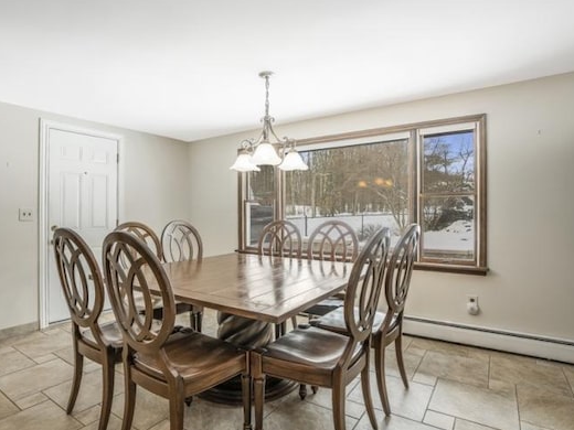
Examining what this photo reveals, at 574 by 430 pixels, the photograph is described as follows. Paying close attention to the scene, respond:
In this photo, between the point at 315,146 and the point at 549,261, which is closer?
the point at 549,261

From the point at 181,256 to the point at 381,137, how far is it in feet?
7.44

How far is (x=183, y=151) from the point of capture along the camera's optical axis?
489cm

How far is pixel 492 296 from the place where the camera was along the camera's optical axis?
9.73 ft

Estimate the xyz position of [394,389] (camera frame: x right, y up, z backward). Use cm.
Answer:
(70, -114, -227)

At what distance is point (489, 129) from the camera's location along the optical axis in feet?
9.73

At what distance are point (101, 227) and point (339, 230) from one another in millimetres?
2724

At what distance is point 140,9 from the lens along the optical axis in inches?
68.7

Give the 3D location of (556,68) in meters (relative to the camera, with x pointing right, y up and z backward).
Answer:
(1.99, 1.08, -2.62)

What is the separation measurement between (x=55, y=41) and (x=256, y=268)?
6.42 ft

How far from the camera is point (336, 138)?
3.71 metres

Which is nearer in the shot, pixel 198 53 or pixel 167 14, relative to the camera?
pixel 167 14

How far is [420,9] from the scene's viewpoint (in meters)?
1.83

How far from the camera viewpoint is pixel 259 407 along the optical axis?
1.70 meters

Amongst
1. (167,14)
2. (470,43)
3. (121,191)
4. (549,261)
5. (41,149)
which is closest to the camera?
(167,14)

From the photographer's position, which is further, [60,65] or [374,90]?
[374,90]

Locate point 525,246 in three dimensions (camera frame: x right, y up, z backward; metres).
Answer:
(1.92, -0.25, -2.85)

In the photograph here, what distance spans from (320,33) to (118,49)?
1298 millimetres

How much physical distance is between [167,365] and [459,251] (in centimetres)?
273

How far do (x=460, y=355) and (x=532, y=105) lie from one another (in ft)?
6.87

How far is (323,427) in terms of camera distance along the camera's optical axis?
6.09 feet

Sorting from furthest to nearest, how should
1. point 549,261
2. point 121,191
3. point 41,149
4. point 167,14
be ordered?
point 121,191, point 41,149, point 549,261, point 167,14

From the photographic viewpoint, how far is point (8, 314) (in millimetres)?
3104
